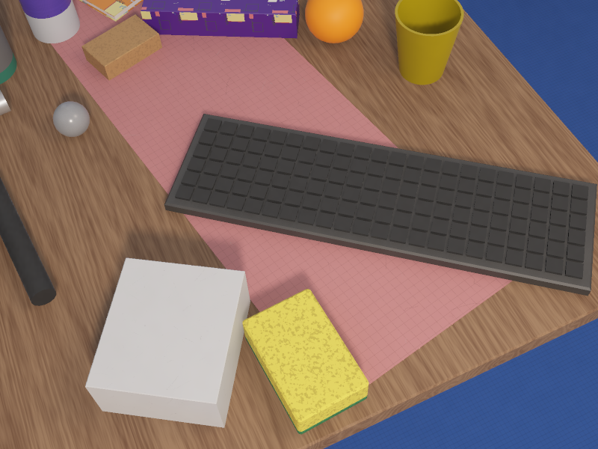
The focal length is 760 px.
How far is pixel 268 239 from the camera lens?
2.567ft

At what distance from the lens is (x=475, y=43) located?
930 millimetres

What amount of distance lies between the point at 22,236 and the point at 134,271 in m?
0.149

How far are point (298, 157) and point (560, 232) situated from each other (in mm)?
280

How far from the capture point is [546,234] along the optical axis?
2.488ft

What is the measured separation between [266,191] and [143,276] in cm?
17.0

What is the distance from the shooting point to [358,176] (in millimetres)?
802

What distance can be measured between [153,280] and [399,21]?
39.1 centimetres

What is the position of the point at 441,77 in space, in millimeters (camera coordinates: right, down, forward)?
(169, -174, 901)

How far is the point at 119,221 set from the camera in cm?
80.1

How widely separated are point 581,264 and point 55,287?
517 mm

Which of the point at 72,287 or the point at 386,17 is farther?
the point at 386,17

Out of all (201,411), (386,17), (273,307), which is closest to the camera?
(201,411)

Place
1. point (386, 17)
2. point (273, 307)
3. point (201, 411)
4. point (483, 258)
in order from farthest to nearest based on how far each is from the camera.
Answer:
point (386, 17) > point (483, 258) > point (273, 307) > point (201, 411)

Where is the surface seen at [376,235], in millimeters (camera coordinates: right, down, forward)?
(77, 11, 761)

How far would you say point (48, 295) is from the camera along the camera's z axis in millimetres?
740

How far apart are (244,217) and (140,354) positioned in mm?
193

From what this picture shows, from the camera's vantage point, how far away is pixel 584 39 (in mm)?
2178

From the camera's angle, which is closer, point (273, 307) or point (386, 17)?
point (273, 307)

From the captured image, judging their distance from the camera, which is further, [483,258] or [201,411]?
[483,258]

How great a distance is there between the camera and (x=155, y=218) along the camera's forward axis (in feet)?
2.631

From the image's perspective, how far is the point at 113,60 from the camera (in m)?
0.898

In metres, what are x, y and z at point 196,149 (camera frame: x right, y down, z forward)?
(-0.111, -0.082, 0.829)
